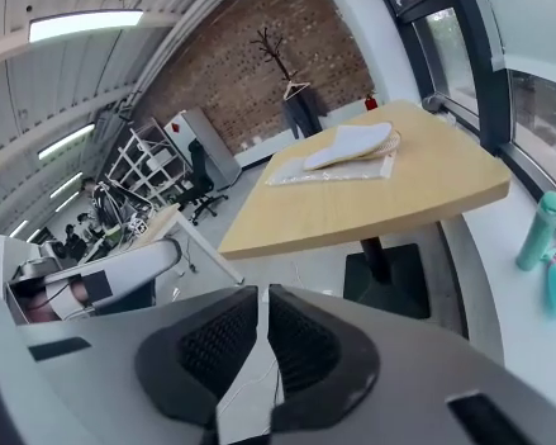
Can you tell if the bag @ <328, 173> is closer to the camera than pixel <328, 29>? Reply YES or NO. YES
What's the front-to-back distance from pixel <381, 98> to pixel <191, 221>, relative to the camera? Around 118 cm, I think.
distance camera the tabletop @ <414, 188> Its depth is about 29 cm.
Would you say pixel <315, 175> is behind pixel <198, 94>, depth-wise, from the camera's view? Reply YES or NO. NO
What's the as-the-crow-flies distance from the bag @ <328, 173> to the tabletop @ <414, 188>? 22 cm or so.
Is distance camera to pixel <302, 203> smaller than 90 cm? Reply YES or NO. YES
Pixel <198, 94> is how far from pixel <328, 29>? Close to 233 cm.
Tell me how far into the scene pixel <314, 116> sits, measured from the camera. Close to 236 cm.
